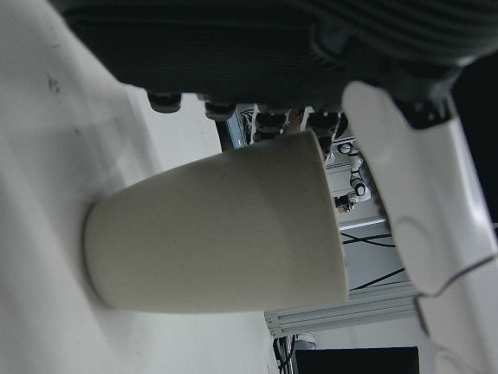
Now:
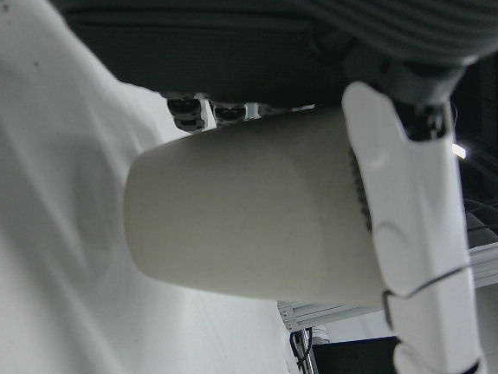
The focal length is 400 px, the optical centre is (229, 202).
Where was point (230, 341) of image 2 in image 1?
[216, 349]
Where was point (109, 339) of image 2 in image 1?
[118, 353]
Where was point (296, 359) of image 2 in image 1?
[278, 363]
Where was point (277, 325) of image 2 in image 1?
[262, 332]
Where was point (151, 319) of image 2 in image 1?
[151, 334]
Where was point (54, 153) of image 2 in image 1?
[86, 203]
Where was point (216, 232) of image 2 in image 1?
[207, 284]
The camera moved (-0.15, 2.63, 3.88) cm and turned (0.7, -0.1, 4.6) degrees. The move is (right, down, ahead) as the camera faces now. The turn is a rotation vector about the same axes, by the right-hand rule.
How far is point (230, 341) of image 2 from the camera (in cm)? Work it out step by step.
Match in image 1: (216, 349)
Lens distortion: small
Without the rotation = (216, 349) rotated by (-0.7, 0.1, -4.6) degrees = (229, 355)
Disparity in y = 355 − 341 = 14 px
Pixels from centre = 355 − 202 = 153 px
Depth = (focal length × move down − pixels from centre × move ahead) / disparity = (400 × 2.63 − 153 × 3.88) / 14 = (1052 − 593.64) / 14 = 458.36 / 14 = 32.7 cm
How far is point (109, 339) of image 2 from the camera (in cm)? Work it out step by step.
Match in image 1: (118, 353)
Lens distortion: small
Without the rotation = (118, 353) rotated by (-0.7, 0.1, -4.6) degrees = (131, 367)
Disparity in y = 367 − 339 = 28 px
Pixels from centre = 367 − 202 = 165 px
Depth = (focal length × move down − pixels from centre × move ahead) / disparity = (400 × 2.63 − 165 × 3.88) / 28 = (1052 − 640.2) / 28 = 411.8 / 28 = 14.7 cm
